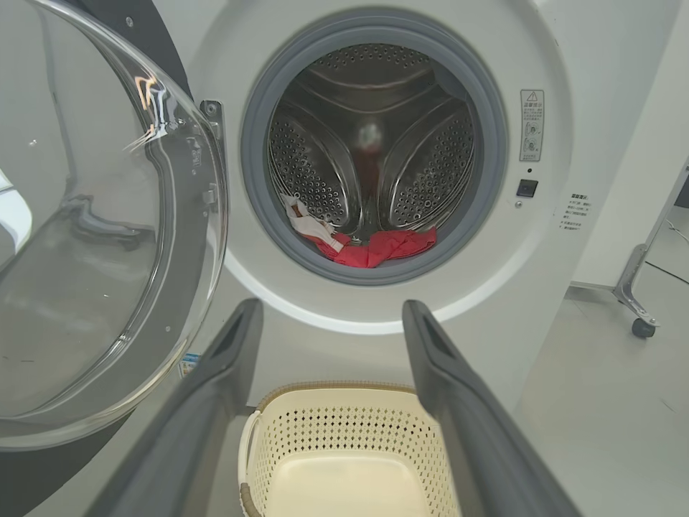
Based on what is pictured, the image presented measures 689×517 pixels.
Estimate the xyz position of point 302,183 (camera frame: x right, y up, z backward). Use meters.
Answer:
(-0.061, 0.109, -0.521)

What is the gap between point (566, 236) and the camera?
0.449 metres

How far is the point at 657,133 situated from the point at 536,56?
0.830 m

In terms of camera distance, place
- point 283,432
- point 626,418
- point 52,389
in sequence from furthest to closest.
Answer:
point 626,418 → point 283,432 → point 52,389

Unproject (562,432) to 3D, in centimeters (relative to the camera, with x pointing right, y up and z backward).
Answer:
(43.9, -35.0, -68.0)

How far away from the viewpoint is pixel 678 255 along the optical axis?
1722mm

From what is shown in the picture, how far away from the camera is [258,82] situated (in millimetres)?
421

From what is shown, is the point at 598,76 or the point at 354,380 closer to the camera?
the point at 598,76

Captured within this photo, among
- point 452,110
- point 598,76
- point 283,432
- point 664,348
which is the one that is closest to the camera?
point 598,76

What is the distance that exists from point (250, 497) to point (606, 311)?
1.262m

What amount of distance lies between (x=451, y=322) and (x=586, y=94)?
1.049 feet

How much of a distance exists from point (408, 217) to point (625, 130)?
268mm

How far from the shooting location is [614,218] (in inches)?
40.83

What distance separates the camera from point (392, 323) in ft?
1.740

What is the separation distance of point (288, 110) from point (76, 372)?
1.237ft

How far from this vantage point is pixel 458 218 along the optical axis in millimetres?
470

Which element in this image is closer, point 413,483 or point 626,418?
point 413,483

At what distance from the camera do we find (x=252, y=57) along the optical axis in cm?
41.3

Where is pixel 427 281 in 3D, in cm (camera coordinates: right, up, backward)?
(12.1, -3.5, -50.9)

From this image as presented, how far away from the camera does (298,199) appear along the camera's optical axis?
0.536m

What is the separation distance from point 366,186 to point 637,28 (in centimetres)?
34.3

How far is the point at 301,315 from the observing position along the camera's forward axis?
53.2 cm

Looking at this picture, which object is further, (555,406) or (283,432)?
(555,406)
